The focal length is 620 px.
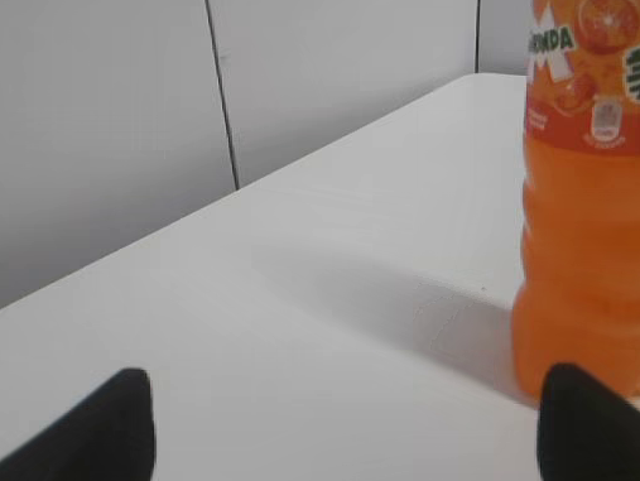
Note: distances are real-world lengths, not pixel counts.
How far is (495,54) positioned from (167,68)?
0.483 m

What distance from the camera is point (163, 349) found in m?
0.306

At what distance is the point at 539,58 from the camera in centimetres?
21.4

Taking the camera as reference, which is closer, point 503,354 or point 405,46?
point 503,354

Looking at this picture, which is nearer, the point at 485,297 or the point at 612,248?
the point at 612,248

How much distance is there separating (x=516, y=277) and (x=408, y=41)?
0.443 meters

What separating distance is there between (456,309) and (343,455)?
11.6 cm

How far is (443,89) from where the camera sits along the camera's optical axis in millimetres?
740

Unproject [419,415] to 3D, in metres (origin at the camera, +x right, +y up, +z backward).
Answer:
(0.040, -0.071, -0.251)

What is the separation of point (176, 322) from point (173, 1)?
280 mm

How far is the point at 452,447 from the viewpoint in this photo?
0.235m

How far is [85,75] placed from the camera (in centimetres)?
44.6

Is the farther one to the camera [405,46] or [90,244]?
[405,46]

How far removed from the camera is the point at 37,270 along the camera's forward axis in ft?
1.473

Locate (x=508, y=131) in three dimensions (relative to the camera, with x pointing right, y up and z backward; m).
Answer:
(0.175, 0.101, -0.574)

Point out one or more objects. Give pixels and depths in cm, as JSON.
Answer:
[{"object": "bottle", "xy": [604, 187], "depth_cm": 21.1}]

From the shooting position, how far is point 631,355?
23.9cm

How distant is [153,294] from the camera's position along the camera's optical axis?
35.3cm
